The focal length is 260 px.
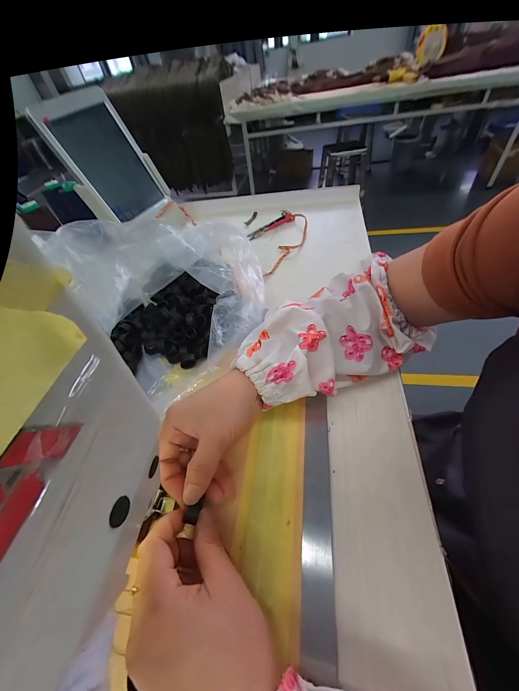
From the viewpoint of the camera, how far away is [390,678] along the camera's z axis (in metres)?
0.156

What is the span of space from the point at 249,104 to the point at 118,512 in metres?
2.653

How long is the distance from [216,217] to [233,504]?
59.2cm

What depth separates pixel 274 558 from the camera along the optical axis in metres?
0.196

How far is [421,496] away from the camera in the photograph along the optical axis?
0.702 ft

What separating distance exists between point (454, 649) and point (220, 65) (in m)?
2.854

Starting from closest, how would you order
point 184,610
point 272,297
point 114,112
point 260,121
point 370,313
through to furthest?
1. point 184,610
2. point 370,313
3. point 272,297
4. point 114,112
5. point 260,121

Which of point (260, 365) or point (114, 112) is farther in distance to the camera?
point (114, 112)

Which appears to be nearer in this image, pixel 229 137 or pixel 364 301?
pixel 364 301

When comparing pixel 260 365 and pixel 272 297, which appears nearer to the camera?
pixel 260 365

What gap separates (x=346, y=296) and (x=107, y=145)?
0.520 m

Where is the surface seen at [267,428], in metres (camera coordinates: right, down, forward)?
(0.008, 0.081, 0.255)

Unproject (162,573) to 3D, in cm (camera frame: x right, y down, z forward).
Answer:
(-5.7, 13.3, 15.3)

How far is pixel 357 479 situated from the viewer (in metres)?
0.229

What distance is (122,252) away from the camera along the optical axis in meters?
0.374

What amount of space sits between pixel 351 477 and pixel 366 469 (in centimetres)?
1.6

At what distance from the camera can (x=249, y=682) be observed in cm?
13.0

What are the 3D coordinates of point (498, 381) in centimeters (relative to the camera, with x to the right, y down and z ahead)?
(16.8, 2.5, 18.4)

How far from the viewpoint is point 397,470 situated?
0.230 metres

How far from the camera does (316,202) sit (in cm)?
55.8

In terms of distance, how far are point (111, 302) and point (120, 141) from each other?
41.0cm

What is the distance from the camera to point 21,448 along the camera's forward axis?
6.7 centimetres

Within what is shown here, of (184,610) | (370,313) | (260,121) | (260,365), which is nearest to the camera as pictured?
(184,610)
